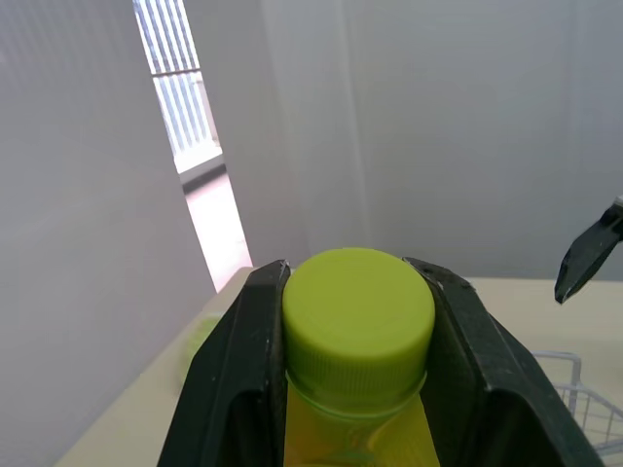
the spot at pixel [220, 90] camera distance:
87.7cm
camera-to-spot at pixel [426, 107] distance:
81.8cm
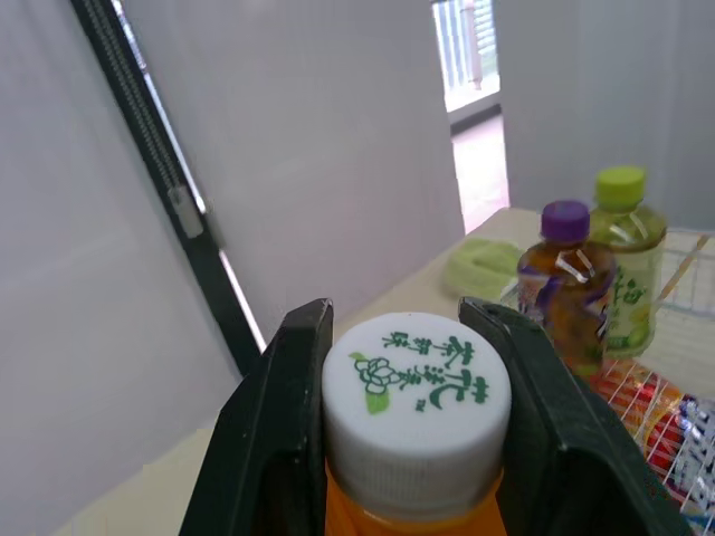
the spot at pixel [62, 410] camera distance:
63.3cm
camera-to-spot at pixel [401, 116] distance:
96.5cm
